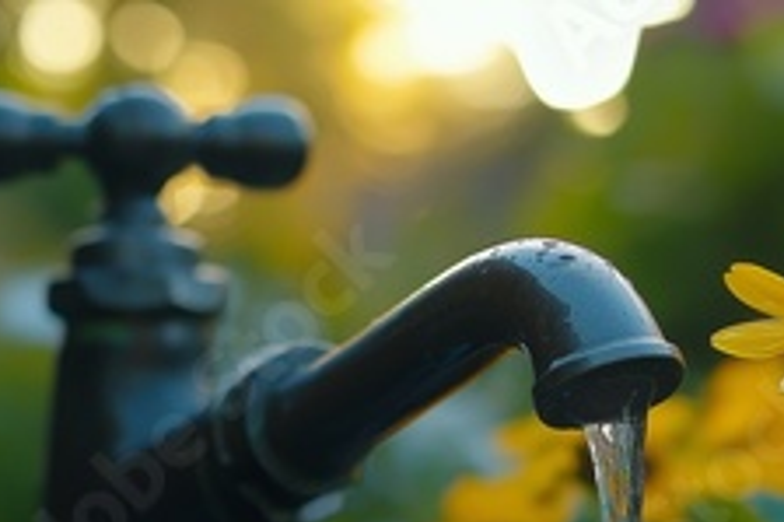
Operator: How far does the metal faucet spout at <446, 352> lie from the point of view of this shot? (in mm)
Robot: Approximately 616 millimeters.
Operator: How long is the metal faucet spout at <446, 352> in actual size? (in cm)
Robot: Around 8.5 centimeters, longest side.
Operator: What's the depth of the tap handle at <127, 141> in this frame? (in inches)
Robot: About 27.4 inches.
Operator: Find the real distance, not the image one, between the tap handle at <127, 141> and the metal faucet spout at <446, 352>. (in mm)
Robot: Roughly 120 millimeters.
